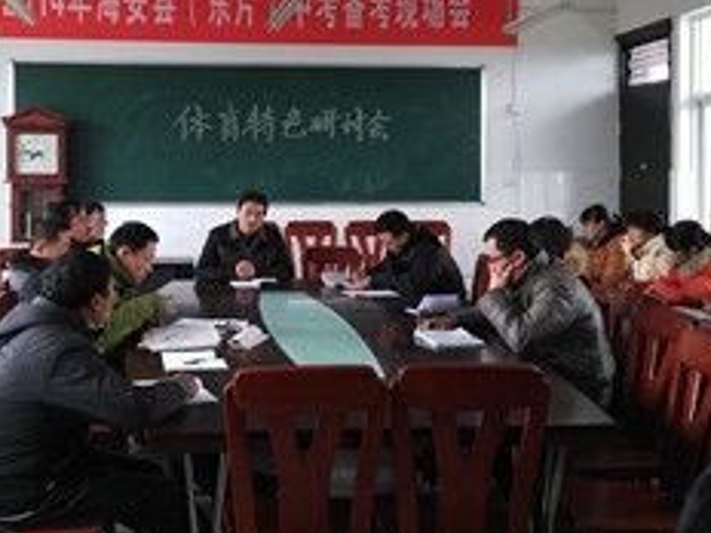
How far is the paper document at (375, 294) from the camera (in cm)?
548.0
